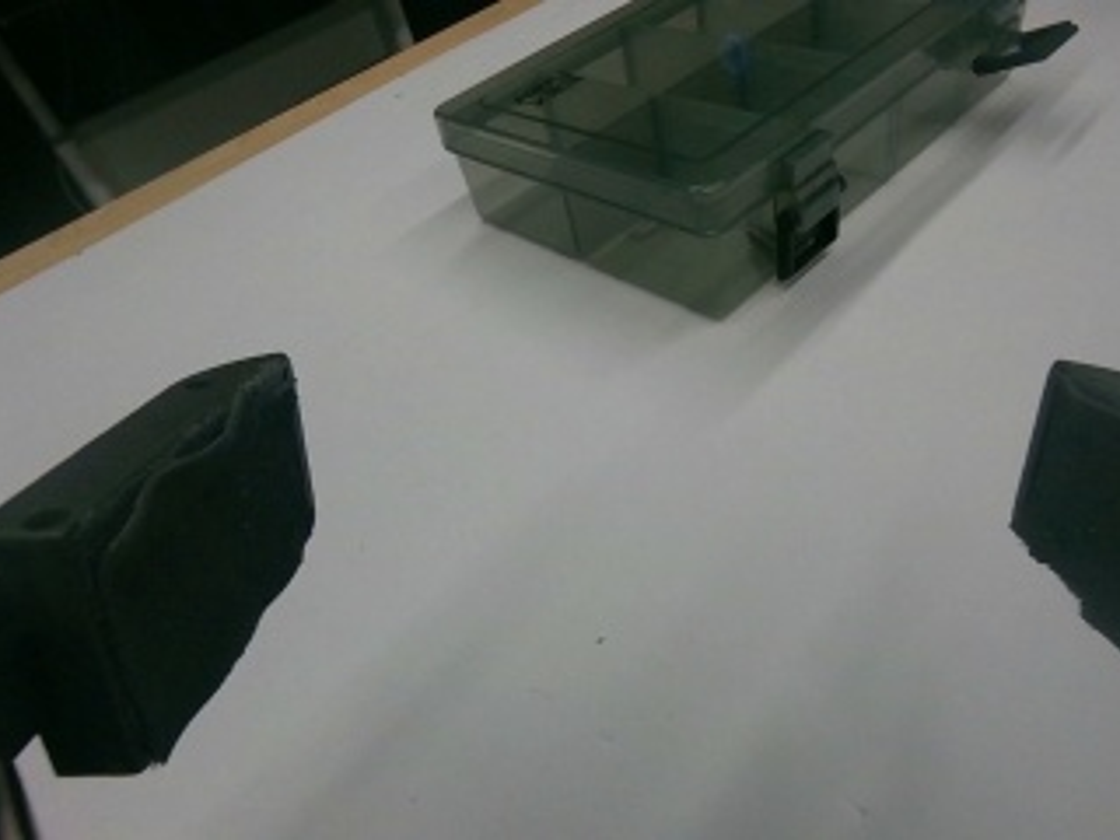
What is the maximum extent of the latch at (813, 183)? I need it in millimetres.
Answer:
about 41 mm
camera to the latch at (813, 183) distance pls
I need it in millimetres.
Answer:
about 224 mm
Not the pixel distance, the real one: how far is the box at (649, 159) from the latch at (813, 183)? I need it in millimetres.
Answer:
about 49 mm
